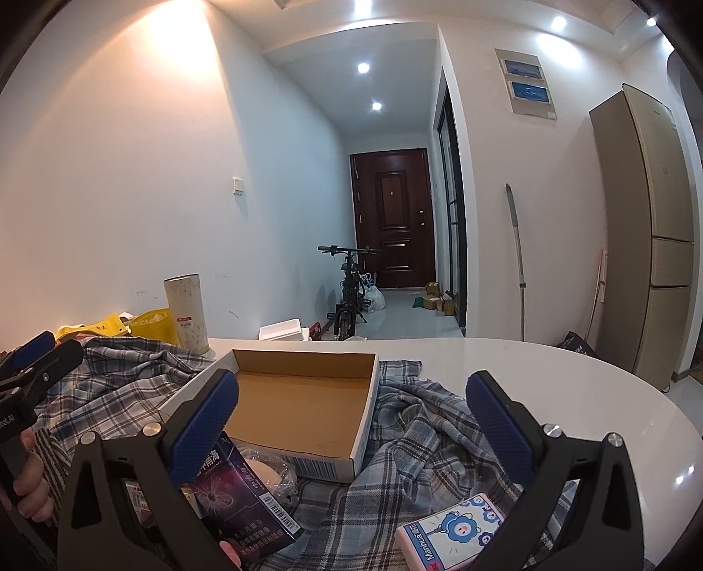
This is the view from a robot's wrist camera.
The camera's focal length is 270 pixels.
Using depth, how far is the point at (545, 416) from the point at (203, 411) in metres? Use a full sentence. The actual distance between the point at (545, 416) and the point at (203, 411) is close to 0.351 m.
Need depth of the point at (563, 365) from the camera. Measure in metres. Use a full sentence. In camera coordinates, the point at (563, 365) has a depth of 0.336 m.
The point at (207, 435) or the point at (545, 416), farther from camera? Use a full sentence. Looking at the point at (207, 435) and the point at (545, 416), the one further back is the point at (545, 416).
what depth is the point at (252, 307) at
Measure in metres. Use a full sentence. The camera's distance to the point at (252, 307) comes out to 1.488 m.
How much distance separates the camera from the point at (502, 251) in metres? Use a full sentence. The camera's distance to the point at (502, 251) comes out to 1.295 m.
